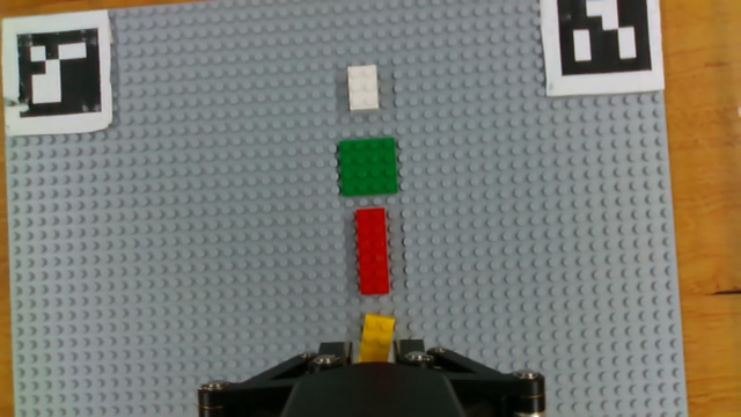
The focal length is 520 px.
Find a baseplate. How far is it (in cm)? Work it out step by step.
Pixel: (183, 262)
Edge pixels: (9, 207), (670, 207)
Size in the image = 670 − 9 = 661 px
True size ≈ 37.8 cm
Distance from the camera = focal length × true size ÷ size in the image = 520 × 37.8 ÷ 661 = 29.7 cm
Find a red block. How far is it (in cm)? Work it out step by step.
Pixel: (368, 216)
Edge pixels: (370, 209), (375, 295)
Size in the image = √((375 − 370)² + (295 − 209)²) = 86 px
True size ≈ 4.7 cm
Distance from the camera = focal length × true size ÷ size in the image = 520 × 4.7 ÷ 86 = 28.4 cm
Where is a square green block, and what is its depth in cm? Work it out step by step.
Pixel: (368, 154)
Edge pixels: (366, 139), (369, 194)
Size in the image = √((369 − 366)² + (194 − 139)²) = 55 px
True size ≈ 3.1 cm
Distance from the camera = focal length × true size ÷ size in the image = 520 × 3.1 ÷ 55 = 29.3 cm
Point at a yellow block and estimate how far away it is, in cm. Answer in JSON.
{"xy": [379, 323], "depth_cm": 27.7}
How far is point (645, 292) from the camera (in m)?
0.288
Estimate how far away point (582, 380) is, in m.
0.287
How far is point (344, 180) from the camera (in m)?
0.295
